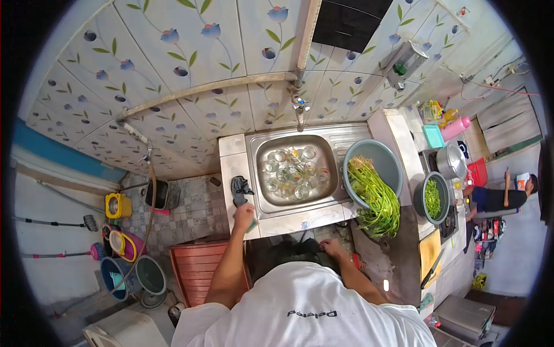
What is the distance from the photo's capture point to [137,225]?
132.7 centimetres

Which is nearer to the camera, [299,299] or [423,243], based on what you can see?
[299,299]

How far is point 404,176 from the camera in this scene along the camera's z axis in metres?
0.68

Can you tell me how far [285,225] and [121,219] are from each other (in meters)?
1.88

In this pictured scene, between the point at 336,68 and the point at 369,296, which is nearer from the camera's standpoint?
the point at 369,296

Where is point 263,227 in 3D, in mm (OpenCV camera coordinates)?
(-82, 205, 760)

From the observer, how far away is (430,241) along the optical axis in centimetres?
60.9

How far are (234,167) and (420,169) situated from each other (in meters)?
0.92

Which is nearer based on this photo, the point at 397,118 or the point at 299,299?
the point at 299,299

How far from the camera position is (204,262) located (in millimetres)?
793

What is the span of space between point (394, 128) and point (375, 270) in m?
0.98

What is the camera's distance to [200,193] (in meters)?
1.43

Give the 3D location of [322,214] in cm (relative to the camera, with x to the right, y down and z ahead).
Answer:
(18.4, 15.3, 77.7)

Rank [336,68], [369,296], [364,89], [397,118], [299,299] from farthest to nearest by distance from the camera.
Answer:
[397,118] > [364,89] > [336,68] > [369,296] > [299,299]

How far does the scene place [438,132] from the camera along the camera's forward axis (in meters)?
1.04

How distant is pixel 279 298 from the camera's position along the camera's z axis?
265mm

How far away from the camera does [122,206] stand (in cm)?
113.1

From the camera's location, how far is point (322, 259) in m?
0.58

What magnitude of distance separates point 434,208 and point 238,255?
0.86 meters

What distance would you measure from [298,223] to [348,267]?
32.5 centimetres

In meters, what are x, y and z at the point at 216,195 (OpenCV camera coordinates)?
(-0.557, 0.127, 1.431)

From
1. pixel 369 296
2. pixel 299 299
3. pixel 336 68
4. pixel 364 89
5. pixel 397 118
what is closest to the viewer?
pixel 299 299

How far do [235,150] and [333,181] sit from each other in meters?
0.51
